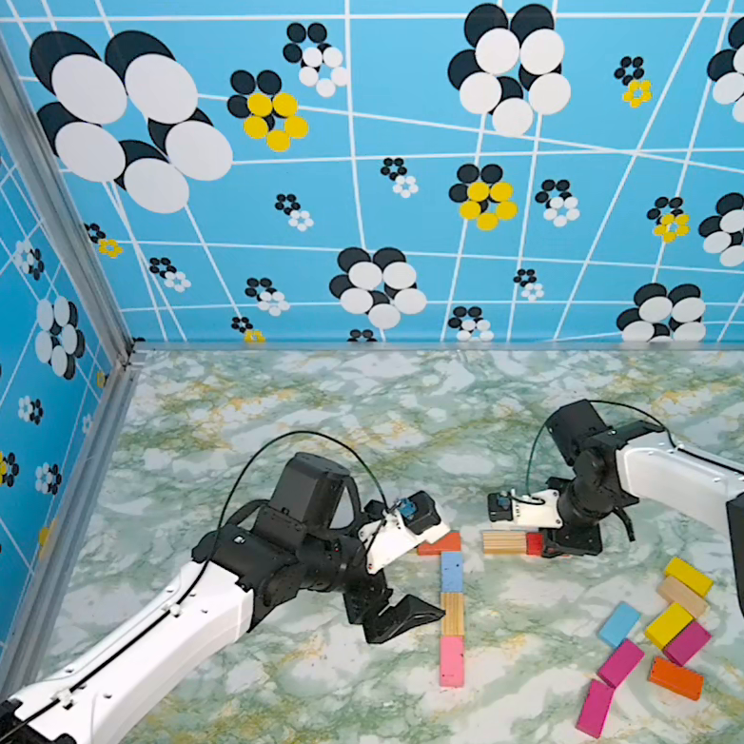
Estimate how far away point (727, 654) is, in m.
0.888
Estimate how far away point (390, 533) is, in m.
0.690
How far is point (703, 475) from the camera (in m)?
0.626
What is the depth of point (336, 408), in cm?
114.7
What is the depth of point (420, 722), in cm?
83.8
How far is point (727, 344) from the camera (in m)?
1.252
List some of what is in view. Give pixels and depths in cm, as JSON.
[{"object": "pink block", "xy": [451, 650], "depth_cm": 88.5}, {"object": "orange block", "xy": [661, 671], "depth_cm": 87.9}, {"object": "natural wood block", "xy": [672, 591], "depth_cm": 93.3}]
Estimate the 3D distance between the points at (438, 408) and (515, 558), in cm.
28.9
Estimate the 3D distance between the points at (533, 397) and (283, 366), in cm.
42.7
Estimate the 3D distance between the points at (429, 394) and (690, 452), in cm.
55.3
